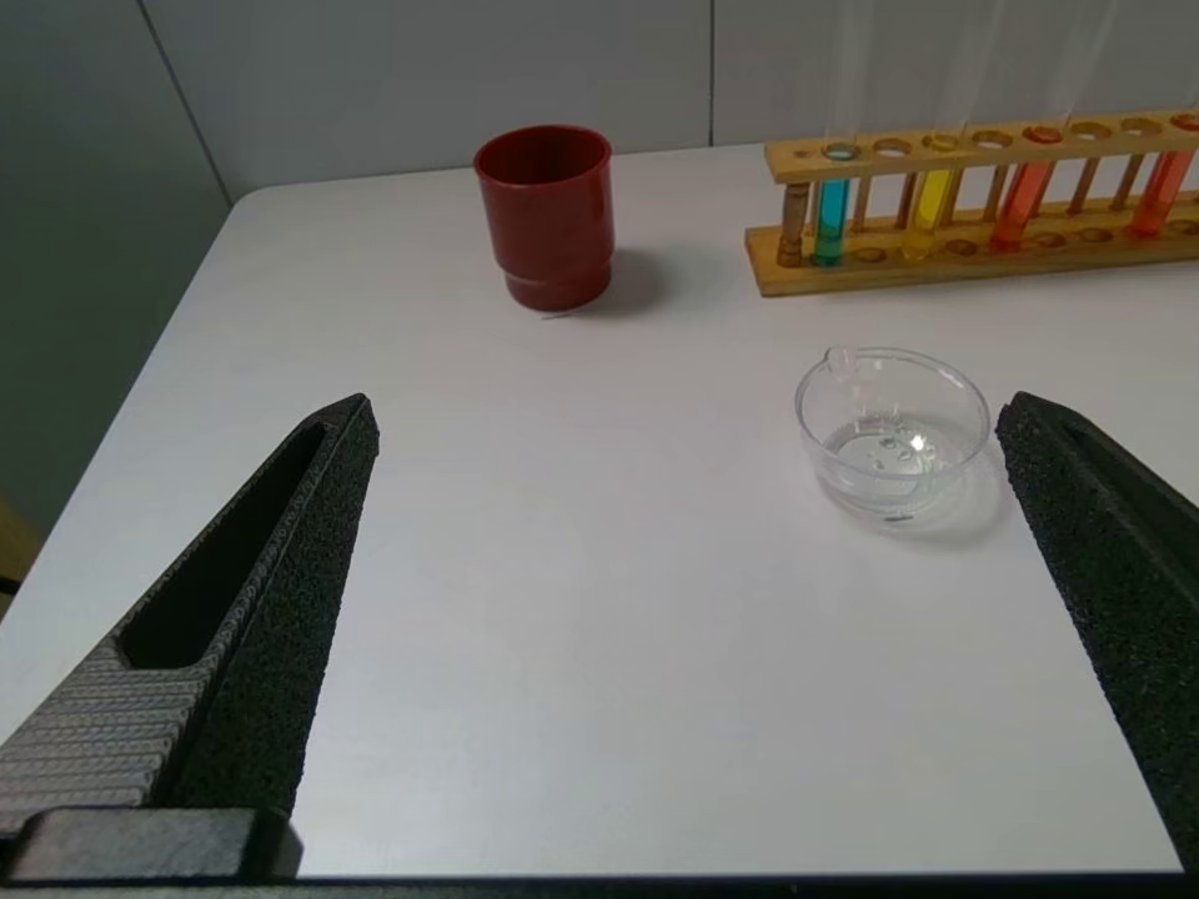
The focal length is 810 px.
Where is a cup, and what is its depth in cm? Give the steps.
Location: (547, 214)
Endpoints: (541, 125), (548, 311)
Size in the image = √((548 − 541)² + (311 − 125)²) = 186 px
Physical size ≈ 11.6 cm
Depth = focal length × physical size / size in the image = 810 × 11.6 / 186 = 50.5 cm
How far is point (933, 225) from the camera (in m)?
0.51
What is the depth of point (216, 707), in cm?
7.4
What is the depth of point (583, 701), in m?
0.33
